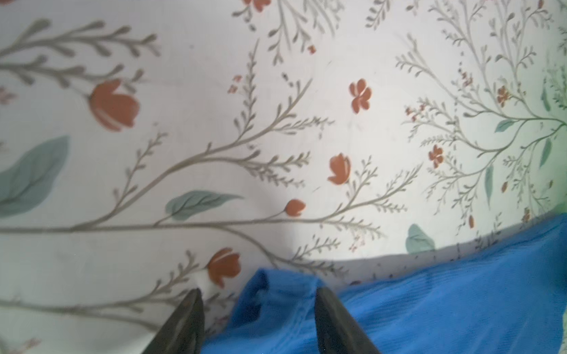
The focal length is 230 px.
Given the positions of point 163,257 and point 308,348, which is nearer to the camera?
point 163,257

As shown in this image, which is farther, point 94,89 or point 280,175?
point 280,175

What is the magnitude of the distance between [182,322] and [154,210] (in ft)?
0.13

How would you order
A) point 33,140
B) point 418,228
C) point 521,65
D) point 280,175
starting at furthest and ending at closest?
point 521,65 → point 418,228 → point 280,175 → point 33,140

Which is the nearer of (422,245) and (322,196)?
(322,196)

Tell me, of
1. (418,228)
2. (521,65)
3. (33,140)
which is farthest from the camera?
(521,65)

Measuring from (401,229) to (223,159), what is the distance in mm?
119

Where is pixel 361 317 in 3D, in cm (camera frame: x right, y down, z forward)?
(4.1, 7.1, 12.9)

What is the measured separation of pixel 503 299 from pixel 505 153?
11.3cm

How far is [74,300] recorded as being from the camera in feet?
0.24

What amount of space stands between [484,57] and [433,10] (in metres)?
0.06

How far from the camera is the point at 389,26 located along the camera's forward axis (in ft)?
0.44

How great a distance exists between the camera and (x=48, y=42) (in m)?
0.07

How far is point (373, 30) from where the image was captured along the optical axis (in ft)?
0.42

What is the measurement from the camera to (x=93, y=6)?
0.07m

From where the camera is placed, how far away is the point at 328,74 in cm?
11.7

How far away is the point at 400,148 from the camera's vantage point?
14.4 cm

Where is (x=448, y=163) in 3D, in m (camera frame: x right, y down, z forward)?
(0.111, -0.009, 0.167)

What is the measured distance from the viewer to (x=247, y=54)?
9.7 centimetres

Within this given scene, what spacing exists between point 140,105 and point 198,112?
0.02m

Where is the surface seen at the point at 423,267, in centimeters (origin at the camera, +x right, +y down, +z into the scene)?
(9.0, 5.5, 15.9)

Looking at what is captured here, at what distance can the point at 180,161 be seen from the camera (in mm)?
87

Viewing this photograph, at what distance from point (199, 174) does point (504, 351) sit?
0.944ft
